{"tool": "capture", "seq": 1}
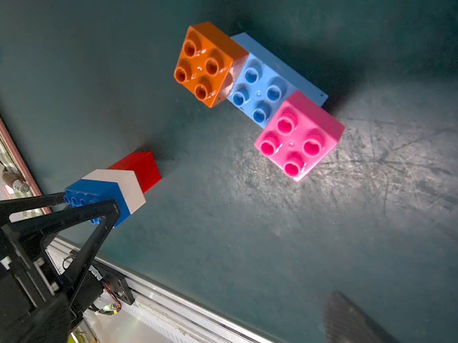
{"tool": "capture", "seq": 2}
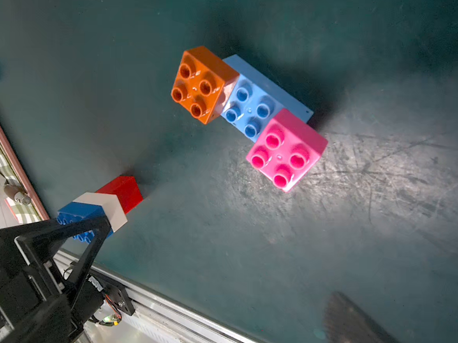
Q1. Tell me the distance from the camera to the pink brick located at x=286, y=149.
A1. 6.0 in

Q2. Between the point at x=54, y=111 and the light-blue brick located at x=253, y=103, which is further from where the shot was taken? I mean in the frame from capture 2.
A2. the point at x=54, y=111

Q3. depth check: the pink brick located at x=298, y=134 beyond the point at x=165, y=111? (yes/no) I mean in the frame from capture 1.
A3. no

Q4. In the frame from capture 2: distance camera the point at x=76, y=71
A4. 10.6 in

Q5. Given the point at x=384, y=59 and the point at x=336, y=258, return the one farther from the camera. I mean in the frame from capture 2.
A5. the point at x=336, y=258

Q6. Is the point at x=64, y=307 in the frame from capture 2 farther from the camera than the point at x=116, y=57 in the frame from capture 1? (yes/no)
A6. no

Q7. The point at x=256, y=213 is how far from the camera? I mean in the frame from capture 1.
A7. 9.2 in

